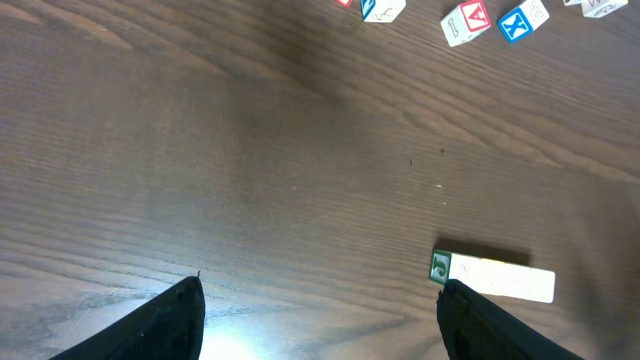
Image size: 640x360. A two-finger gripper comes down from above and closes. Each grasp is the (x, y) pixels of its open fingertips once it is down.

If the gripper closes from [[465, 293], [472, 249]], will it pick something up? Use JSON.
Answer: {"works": true}

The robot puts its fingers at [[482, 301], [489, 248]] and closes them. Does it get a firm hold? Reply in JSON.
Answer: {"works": true}

